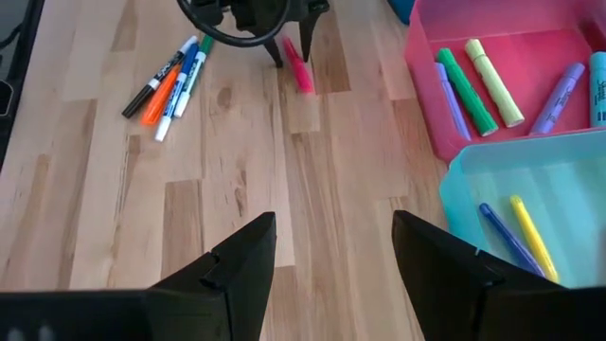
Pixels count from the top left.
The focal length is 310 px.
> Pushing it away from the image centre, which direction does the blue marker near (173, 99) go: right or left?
left
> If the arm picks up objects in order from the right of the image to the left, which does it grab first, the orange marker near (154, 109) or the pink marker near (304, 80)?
the pink marker
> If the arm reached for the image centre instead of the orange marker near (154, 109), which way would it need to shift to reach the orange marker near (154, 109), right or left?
left
